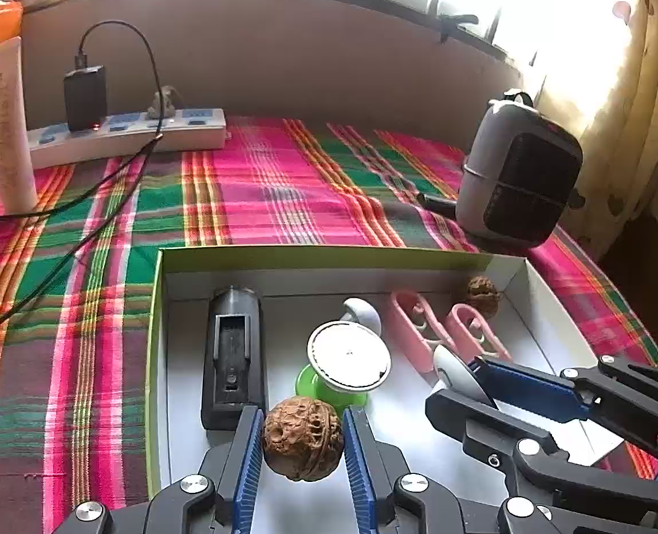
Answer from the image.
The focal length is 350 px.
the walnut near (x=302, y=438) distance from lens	98 mm
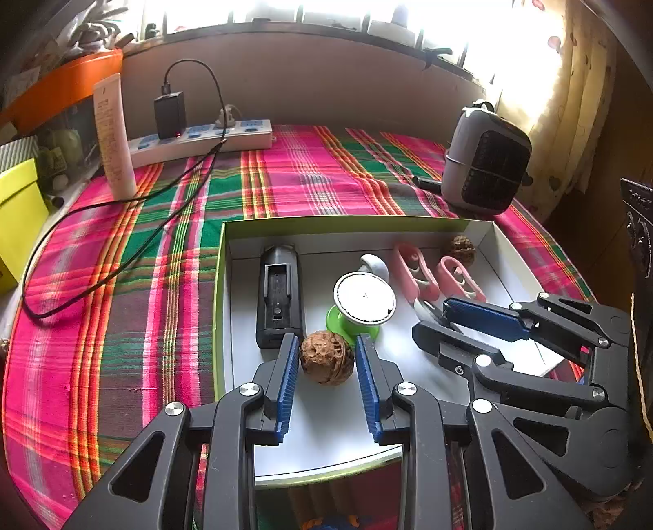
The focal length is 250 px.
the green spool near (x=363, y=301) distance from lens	127 mm
